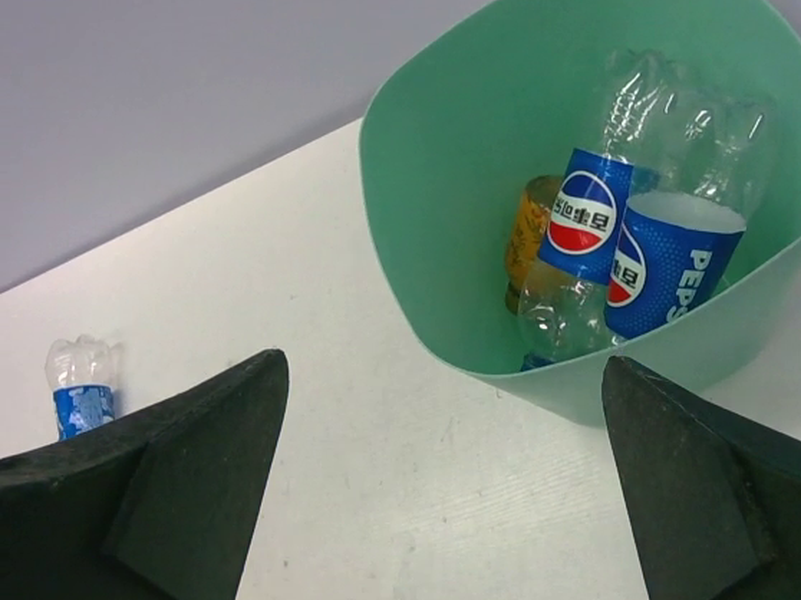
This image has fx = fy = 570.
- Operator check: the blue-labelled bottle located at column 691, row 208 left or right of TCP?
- right
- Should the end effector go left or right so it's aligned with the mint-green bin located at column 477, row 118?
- right
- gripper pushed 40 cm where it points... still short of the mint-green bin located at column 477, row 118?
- no
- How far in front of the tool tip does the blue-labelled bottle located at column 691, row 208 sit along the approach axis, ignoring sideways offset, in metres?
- roughly 0.155 m
